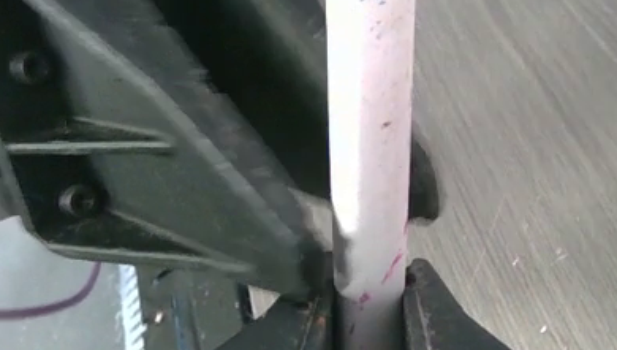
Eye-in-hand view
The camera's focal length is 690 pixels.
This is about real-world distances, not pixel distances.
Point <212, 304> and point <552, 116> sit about 26.1 centimeters from each other.
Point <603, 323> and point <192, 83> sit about 22.0 centimeters from each other.
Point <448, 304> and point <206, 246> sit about 4.5 centimeters from each other.
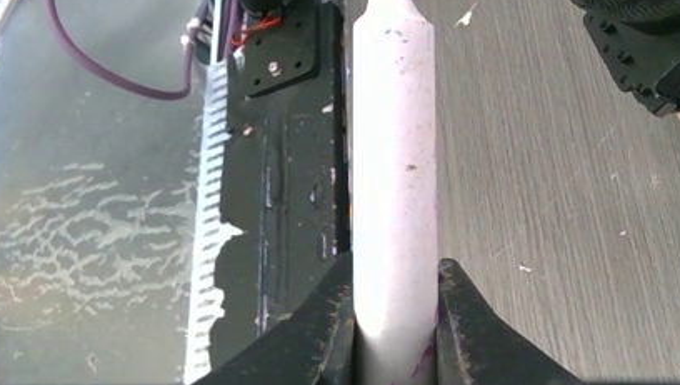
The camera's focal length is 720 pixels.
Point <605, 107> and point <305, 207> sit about 21.3 centimeters from each other.
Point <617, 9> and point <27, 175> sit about 61.5 centimeters from each other.
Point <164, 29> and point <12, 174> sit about 21.4 centimeters from each other.
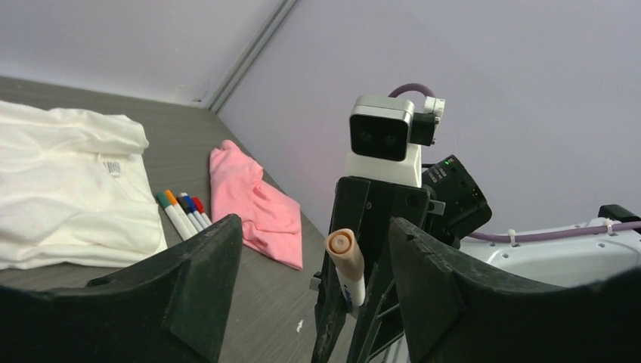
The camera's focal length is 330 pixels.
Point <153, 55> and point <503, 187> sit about 76.1 centimeters from each other.
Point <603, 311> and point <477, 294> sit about 2.7 centimeters from each other.
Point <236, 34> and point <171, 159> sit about 36.4 centimeters from each other.
